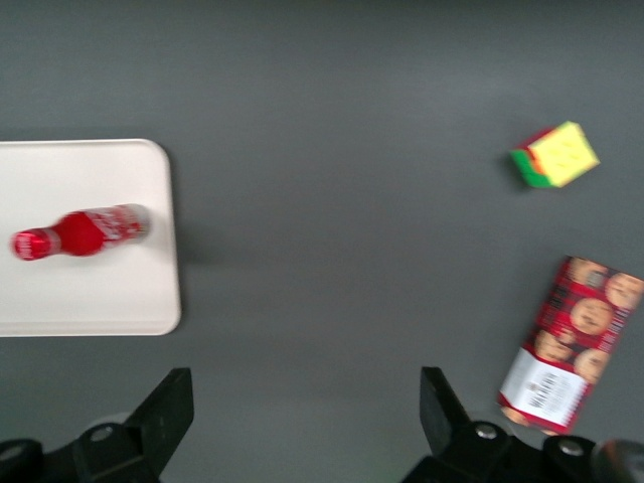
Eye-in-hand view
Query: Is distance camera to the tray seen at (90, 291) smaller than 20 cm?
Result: nope
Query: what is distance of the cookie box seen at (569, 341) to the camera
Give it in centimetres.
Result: 51.0 cm
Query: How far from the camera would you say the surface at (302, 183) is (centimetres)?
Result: 51.9 cm
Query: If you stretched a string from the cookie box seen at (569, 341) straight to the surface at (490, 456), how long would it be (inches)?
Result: 20.4 in
